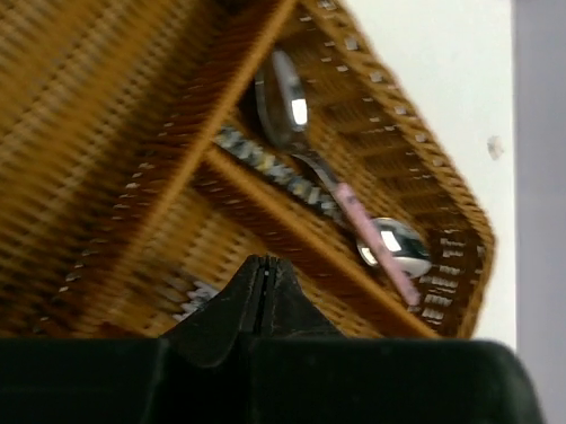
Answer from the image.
The range from the camera to the spot at pixel column 9, row 329 is 18.3 centimetres.
The patterned handle at column 271, row 161 has a depth from the camera of 25.4 centimetres.
Looking through the camera, the spot at pixel column 150, row 292 is about 22.4 centimetres away.
Relative to the spot at pixel column 10, row 196, the spot at pixel column 366, row 2 is further back by 14.3 centimetres.
The actual distance between the spot at pixel column 116, row 285 and the spot at pixel column 150, row 292 is close to 6.9 centimetres.
